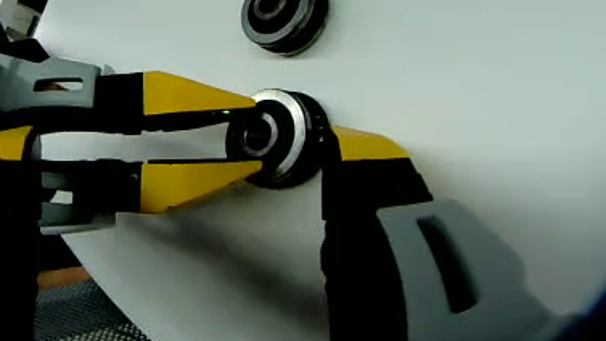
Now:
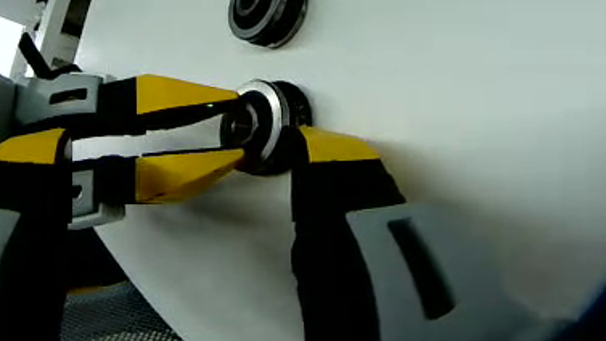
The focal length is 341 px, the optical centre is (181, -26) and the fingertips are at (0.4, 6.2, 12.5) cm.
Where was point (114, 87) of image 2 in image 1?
[115, 81]
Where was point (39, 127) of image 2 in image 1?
[18, 120]
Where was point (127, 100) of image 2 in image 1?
[132, 98]
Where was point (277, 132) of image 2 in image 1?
[300, 143]
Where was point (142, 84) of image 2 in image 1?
[150, 82]
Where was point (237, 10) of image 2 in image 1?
[254, 12]
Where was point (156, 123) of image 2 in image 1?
[159, 125]
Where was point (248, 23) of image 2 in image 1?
[268, 28]
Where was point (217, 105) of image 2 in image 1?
[233, 112]
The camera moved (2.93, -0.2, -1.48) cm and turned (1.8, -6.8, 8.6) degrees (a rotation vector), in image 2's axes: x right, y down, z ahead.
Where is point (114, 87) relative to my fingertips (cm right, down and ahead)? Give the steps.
Match in image 1: (115, 81)
Lens distortion: small
Corrected for the turn = (115, 81) rotated by (-1.8, 6.8, -8.6) degrees = (173, 97)
Parallax in x = 173 - 114 = 59 px
Pixels from centre = 173 - 181 = -8 px
Depth = (focal length * move right - pixels from centre * move ahead) / parallax = (341 * 2.93 - (-8) * (-1.48)) / 59 = (999.13 - 11.84) / 59 = 987.29 / 59 = 16.7 cm
Right of the camera ~ -3.5 cm
Down from the camera ~ 5.8 cm
Offset = (right, down, depth) - fingertips = (-3.5, 5.8, 16.7) - (0.4, 6.2, 12.5) = (-3.9, -0.4, 4.2) cm
Between the fingers? no
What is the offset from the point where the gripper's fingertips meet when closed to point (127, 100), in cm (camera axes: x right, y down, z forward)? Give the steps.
Match in image 1: (132, 98)
Lens distortion: small
Corrected for the turn = (132, 98) rotated by (-1.8, 6.8, -8.6) degrees = (192, 112)
Parallax in x = 192 - 127 = 65 px
Pixels from centre = 192 - 181 = 11 px
Depth = (focal length * move right - pixels from centre * move ahead) / parallax = (341 * 2.93 - 11 * (-1.48)) / 65 = (999.13 - (-16.28)) / 65 = 1015.41 / 65 = 15.6 cm
Right of the camera ~ -2.6 cm
Down from the camera ~ 6.1 cm
Offset = (right, down, depth) - fingertips = (-2.6, 6.1, 15.6) - (0.4, 6.2, 12.5) = (-3.0, -0.1, 3.1) cm
Between the fingers? no
